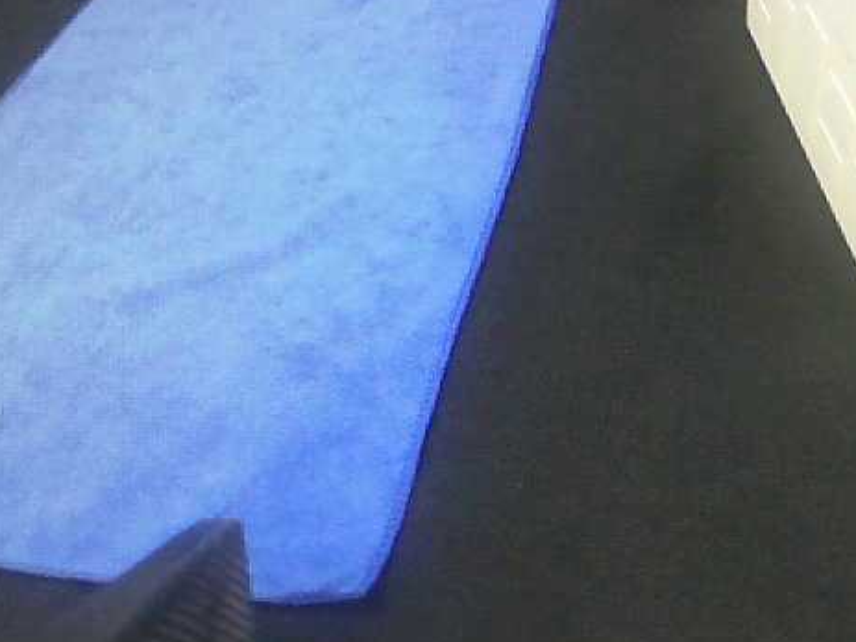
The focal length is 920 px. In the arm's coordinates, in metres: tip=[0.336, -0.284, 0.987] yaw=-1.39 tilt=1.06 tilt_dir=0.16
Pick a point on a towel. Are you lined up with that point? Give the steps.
Towel: at (237, 278)
Spot straight below the gripper: below the image
Gap right in the image ~ -0.143 m
Gap up in the image ~ 0.270 m
Image right, in the arm's axes = (cos(yaw), sin(yaw)) = (cos(-1.39), sin(-1.39)) = (0.180, -0.984)
Image up, in the arm's axes = (-sin(yaw), cos(yaw)) = (0.984, 0.180)
Move = gap right * image right + gap up * image up = -0.143 * (0.180, -0.984) + 0.270 * (0.984, 0.180) = (0.240, 0.189) m
Goal = tip + move = (0.336, -0.284) + (0.240, 0.189) = (0.576, -0.095) m
Distance to move = sqrt(0.240**2 + 0.189**2) = 0.305 m
Lined up (within 0.02 m)? 0.305 >= 0.02, so no
